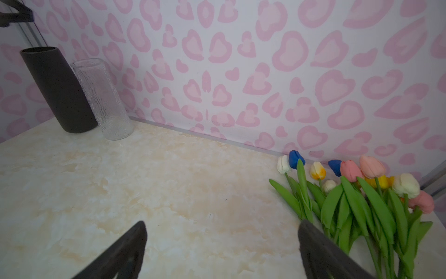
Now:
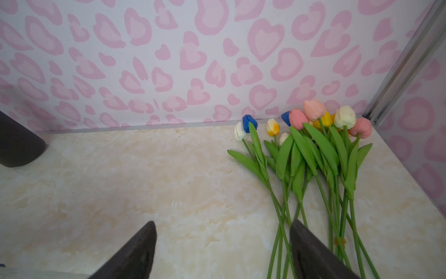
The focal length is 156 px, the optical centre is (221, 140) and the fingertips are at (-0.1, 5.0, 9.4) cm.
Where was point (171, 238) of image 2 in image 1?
[203, 251]
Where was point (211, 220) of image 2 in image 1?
[246, 246]
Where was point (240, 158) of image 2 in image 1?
[281, 191]
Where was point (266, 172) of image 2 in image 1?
[311, 215]
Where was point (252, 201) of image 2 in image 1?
[290, 241]
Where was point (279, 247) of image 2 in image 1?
out of view
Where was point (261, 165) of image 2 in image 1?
[306, 206]
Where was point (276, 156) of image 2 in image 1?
[322, 202]
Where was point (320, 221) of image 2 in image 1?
out of view
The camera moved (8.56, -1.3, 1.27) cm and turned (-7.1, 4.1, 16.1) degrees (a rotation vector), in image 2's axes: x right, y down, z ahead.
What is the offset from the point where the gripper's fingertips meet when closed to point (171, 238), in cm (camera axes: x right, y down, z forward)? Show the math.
Match in image 1: (203, 251)
Lens distortion: small
Corrected for the turn = (203, 251) rotated by (7.1, -4.1, -16.1) degrees = (220, 227)
Disparity in x = 220 - 171 = 49 px
Pixels from centre = 220 - 221 = -1 px
Depth = (focal length × move right - pixels from centre × move ahead) / disparity = (156 × 8.56 - (-1) × 1.27) / 49 = (1335.36 - (-1.27)) / 49 = 1336.63 / 49 = 27.3 cm
Right of the camera ≈ -8.8 cm
Down from the camera ≈ 16.2 cm
Offset = (right, down, depth) - fingertips = (-8.8, 16.2, 27.3) - (-0.1, 5.0, 9.4) = (-8.7, 11.2, 17.9) cm
Would closing now pinch that exact spot? no
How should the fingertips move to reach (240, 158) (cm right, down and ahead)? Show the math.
Match in image 1: (281, 191)
Lens distortion: small
Corrected for the turn = (281, 191) rotated by (7.1, -4.1, -16.1) degrees = (276, 154)
Disparity in x = 276 - 240 = 36 px
Pixels from centre = 276 - 221 = 55 px
Depth = (focal length × move right - pixels from centre × move ahead) / disparity = (156 × 8.56 - 55 × 1.27) / 36 = (1335.36 - 69.85) / 36 = 1265.51 / 36 = 35.2 cm
Right of the camera ≈ 4.1 cm
Down from the camera ≈ 3.9 cm
Offset = (right, down, depth) - fingertips = (4.1, 3.9, 35.2) - (-0.1, 5.0, 9.4) = (4.2, -1.1, 25.8) cm
Would closing now pinch that exact spot? no
